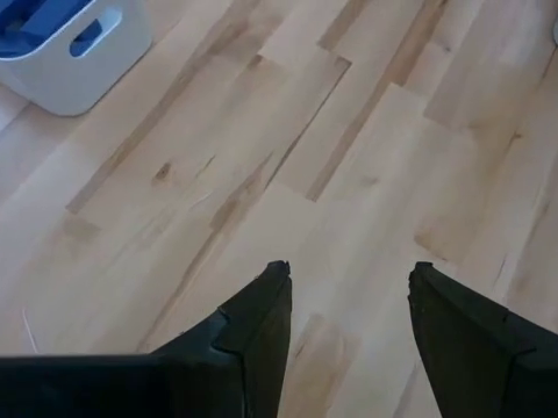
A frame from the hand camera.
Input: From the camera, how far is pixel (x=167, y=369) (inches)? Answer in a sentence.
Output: Measured from the camera, pixel (x=167, y=369) is 1.4 inches away.
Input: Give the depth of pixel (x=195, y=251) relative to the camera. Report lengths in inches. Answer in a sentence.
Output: The distance between the lens and pixel (x=195, y=251) is 12.3 inches.
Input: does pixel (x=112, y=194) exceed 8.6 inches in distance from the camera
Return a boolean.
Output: True
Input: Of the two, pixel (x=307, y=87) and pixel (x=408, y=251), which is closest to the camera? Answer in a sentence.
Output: In this photo, of pixel (x=307, y=87) and pixel (x=408, y=251), the one closer to the camera is pixel (x=408, y=251).
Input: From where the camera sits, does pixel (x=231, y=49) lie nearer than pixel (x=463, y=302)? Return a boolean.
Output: False
